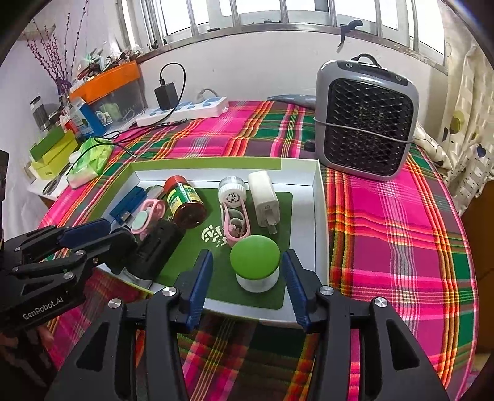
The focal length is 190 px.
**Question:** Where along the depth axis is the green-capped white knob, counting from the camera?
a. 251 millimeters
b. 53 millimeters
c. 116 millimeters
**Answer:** c

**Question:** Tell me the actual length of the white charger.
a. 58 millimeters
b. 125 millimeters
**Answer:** a

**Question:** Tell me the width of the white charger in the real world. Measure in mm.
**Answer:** 19 millimeters.

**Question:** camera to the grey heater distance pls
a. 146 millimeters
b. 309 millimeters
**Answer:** a

